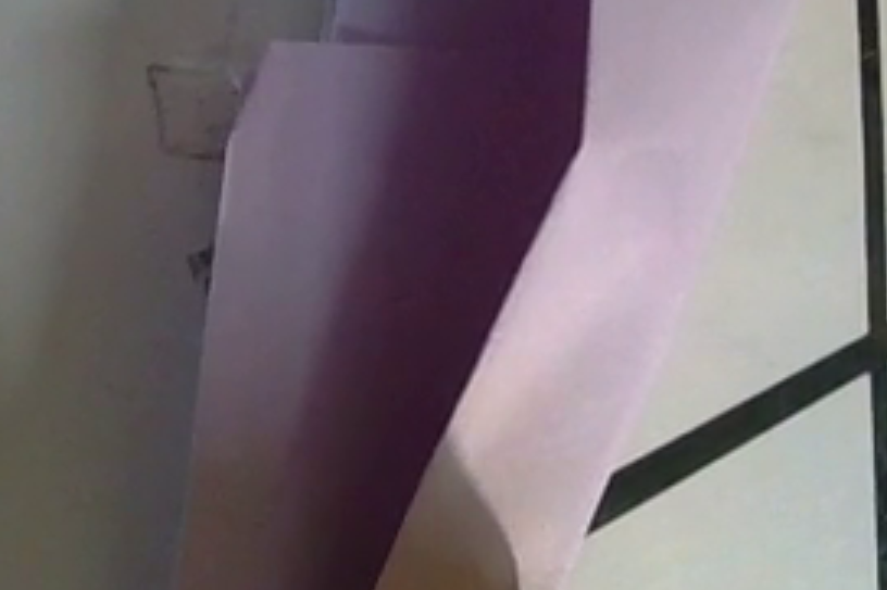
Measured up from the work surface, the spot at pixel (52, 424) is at 0 millimetres.
